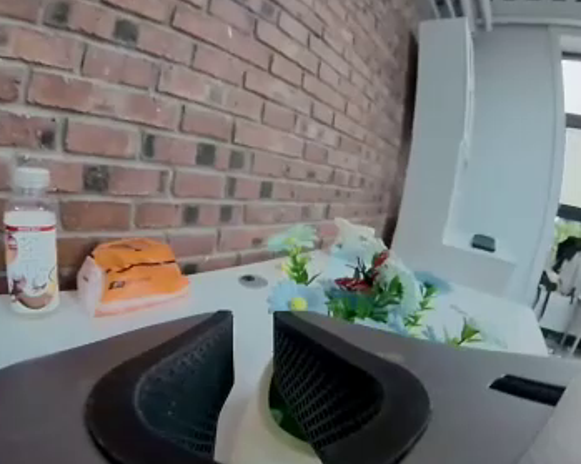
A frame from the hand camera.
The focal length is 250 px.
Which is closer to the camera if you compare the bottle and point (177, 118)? The bottle.
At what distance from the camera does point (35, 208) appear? 7.7 inches.
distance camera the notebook There isn't a notebook in this view.
